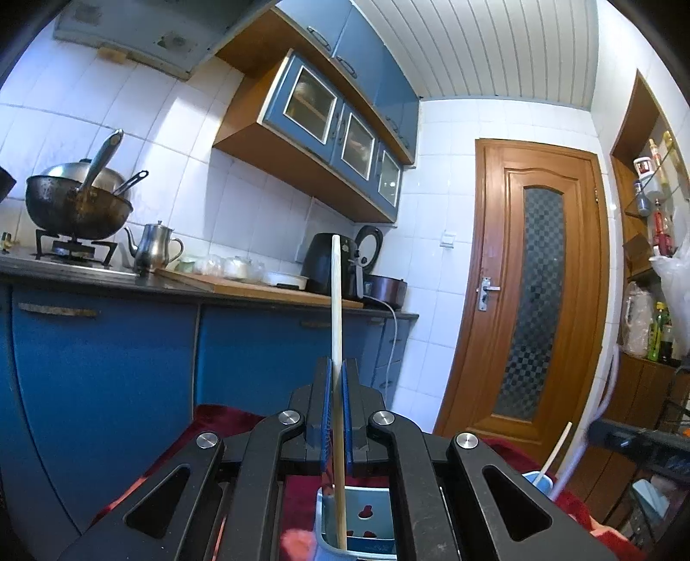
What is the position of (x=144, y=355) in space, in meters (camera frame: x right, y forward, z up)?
(-0.341, 0.368, -0.105)

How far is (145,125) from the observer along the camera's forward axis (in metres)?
0.60

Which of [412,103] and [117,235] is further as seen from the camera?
[412,103]

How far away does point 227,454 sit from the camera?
0.217 ft

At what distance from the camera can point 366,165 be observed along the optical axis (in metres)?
1.22

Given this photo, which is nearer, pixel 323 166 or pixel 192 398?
pixel 192 398

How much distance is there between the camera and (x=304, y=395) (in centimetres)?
9.7

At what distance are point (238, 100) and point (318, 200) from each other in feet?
2.39

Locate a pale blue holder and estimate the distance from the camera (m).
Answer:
(371, 518), 0.139 m

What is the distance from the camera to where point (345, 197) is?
130.7 centimetres

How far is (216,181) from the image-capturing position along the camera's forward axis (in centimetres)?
91.4

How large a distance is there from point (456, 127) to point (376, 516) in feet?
6.44

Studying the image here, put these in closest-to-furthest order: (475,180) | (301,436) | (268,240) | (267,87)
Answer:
(301,436)
(267,87)
(268,240)
(475,180)

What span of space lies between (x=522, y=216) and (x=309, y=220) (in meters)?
1.20

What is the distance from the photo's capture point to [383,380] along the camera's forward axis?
1.28 meters

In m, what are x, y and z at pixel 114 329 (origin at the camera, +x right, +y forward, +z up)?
(-0.366, 0.316, -0.056)

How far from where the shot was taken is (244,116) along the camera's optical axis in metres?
0.75

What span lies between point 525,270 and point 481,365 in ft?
1.85

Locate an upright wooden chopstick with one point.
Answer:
(337,329)
